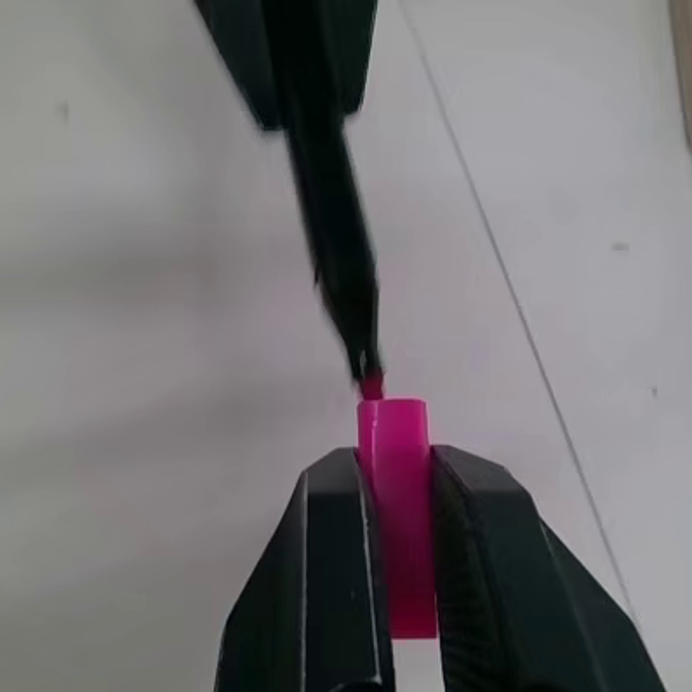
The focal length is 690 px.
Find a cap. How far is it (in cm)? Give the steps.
Location: (395, 444)
Endpoints: (392, 398), (399, 638)
Size in pixels = sqrt((399 - 392)^2 + (638 - 398)^2) = 240 px
True size: about 3.3 cm
Distance = focal length * true size / size in pixels = 690 * 3.3 / 240 = 9.5 cm
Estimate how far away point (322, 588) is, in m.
0.066
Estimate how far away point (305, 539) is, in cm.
7.1
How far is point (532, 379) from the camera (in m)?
0.267
